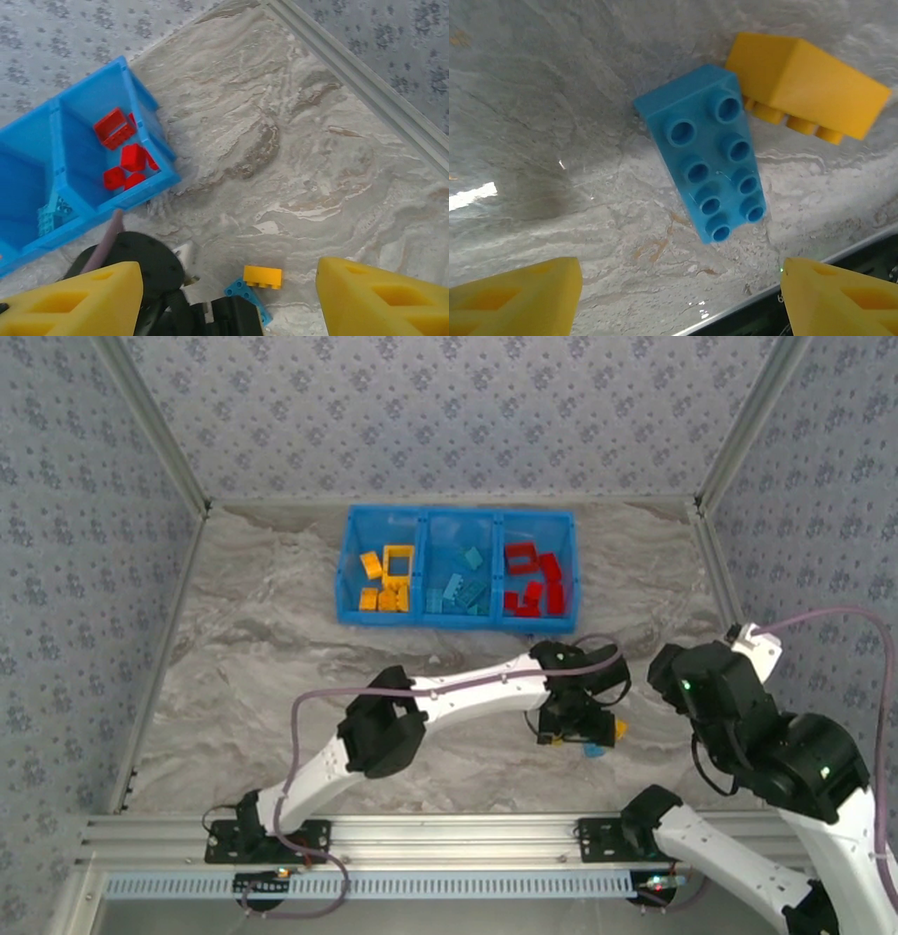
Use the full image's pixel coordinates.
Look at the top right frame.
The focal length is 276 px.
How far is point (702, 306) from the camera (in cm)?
17.2
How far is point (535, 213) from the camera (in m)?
0.103
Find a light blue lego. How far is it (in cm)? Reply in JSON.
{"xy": [708, 161], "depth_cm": 9.6}
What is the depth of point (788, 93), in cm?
7.9
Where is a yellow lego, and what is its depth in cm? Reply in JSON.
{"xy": [806, 84], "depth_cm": 7.9}
